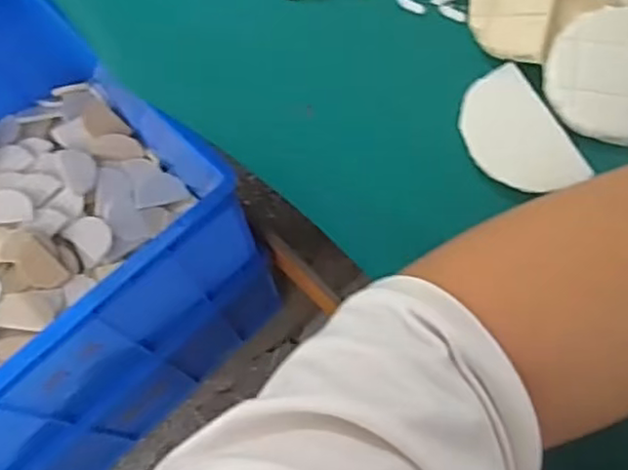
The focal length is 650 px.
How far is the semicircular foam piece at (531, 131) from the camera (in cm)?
30.6
